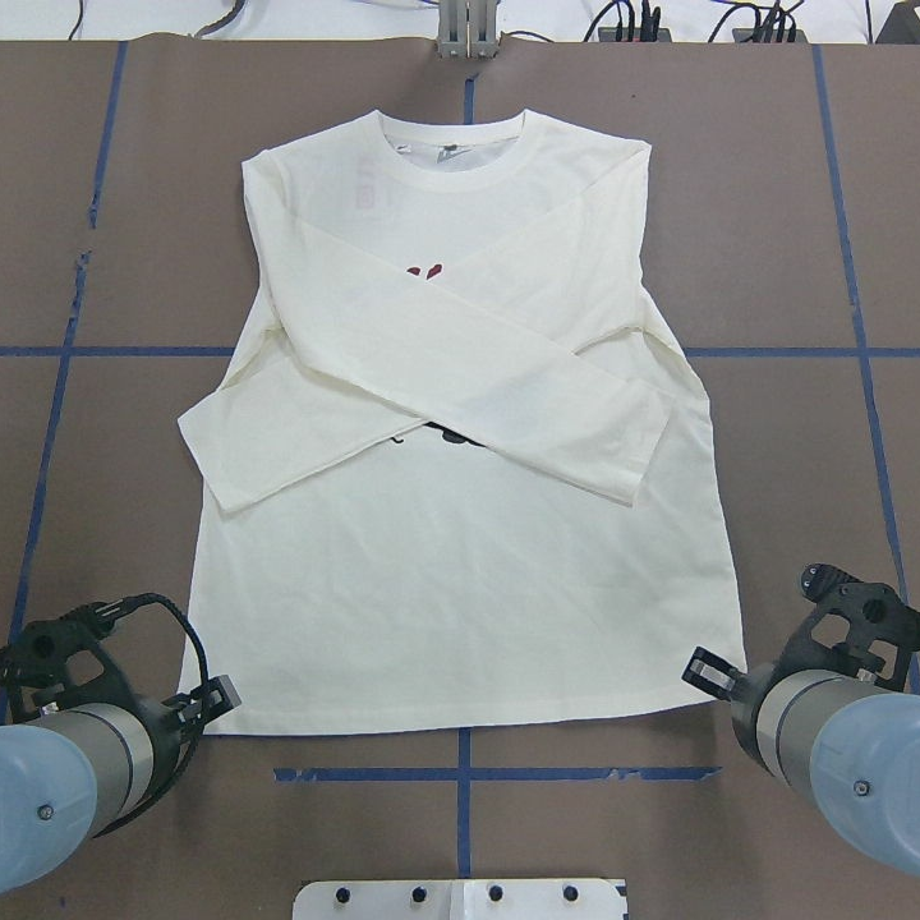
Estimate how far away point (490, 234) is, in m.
0.939
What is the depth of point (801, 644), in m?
0.554
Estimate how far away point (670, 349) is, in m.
0.894
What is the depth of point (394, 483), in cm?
84.3
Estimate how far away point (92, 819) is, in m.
0.468
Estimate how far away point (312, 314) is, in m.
0.894
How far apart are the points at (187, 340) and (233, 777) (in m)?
0.423
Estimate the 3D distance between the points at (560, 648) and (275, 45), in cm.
75.7
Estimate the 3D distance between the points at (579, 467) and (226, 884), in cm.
46.7
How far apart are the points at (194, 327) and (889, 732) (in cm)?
73.9
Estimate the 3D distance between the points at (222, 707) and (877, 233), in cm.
79.2
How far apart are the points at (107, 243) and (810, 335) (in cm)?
73.3
